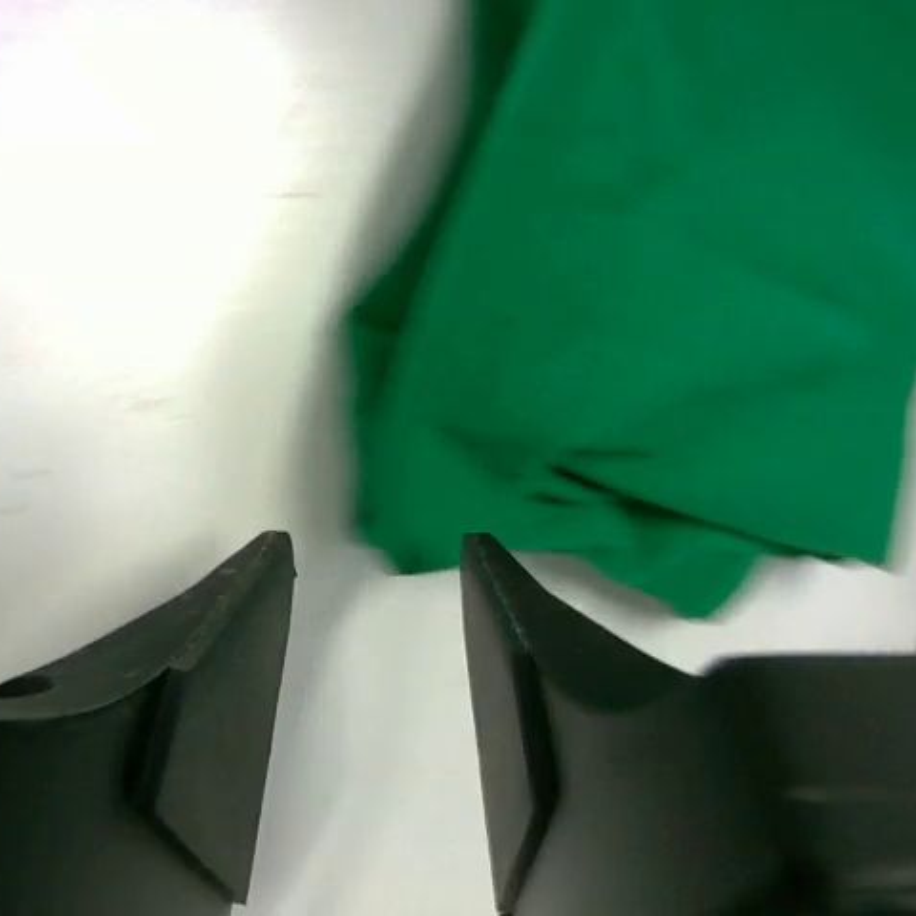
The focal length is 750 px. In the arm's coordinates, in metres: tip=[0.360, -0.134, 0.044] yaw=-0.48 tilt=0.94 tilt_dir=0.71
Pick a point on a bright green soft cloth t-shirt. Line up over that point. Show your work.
Bright green soft cloth t-shirt: pixel (666, 325)
Spot straight below the gripper: (306, 528)
Offset right in the picture ≈ 0.091 m
Offset up in the picture ≈ 0.052 m
Picture right, in the arm's axes = (cos(yaw), sin(yaw)) = (cos(-0.48), sin(-0.48)) = (0.887, -0.462)
Picture up, in the arm's axes = (-sin(yaw), cos(yaw)) = (0.462, 0.887)
Move = offset right × picture right + offset up × picture up = 0.091 × (0.887, -0.462) + 0.052 × (0.462, 0.887) = (0.105, 0.004) m
New position = tip + move = (0.360, -0.134) + (0.105, 0.004) = (0.465, -0.130) m
Length of the move = √(0.105² + 0.004²) = 0.105 m
Lined up before the move (within 0.02 m)? 0.105 ≥ 0.02, so no
